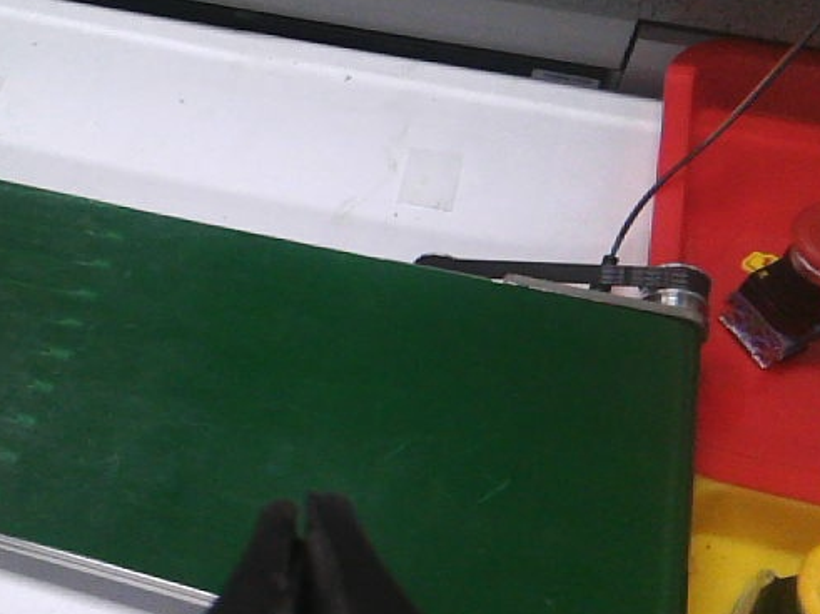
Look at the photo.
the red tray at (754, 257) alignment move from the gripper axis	19.9 cm to the right; 2.5 cm down.
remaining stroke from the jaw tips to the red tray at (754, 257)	26.5 cm.
